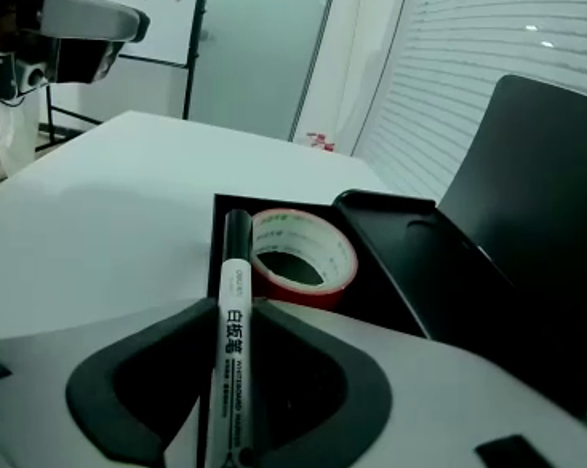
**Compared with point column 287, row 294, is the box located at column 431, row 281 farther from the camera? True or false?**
true

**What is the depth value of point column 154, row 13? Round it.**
70 centimeters

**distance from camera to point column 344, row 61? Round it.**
112 centimeters

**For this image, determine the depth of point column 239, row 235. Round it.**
13 centimeters

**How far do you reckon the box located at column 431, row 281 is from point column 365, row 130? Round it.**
59 centimeters

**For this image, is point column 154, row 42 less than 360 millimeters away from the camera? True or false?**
false

